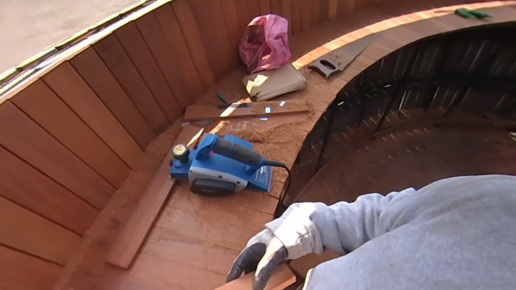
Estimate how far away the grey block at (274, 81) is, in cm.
90.8
